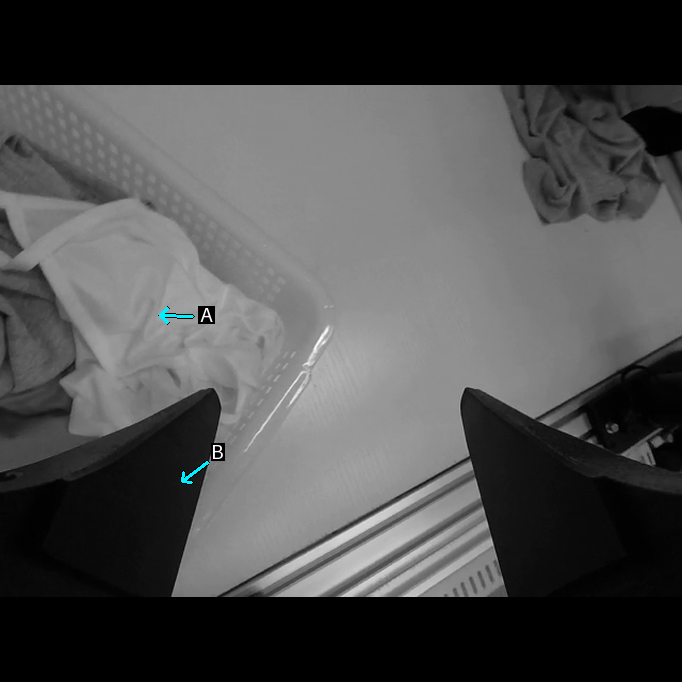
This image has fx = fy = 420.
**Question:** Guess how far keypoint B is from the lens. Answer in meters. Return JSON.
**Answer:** {"value_m": 0.117}

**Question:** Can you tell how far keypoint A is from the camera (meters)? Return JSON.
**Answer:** {"value_m": 0.264}

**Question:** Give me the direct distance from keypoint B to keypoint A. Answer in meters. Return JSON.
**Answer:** {"value_m": 0.173}

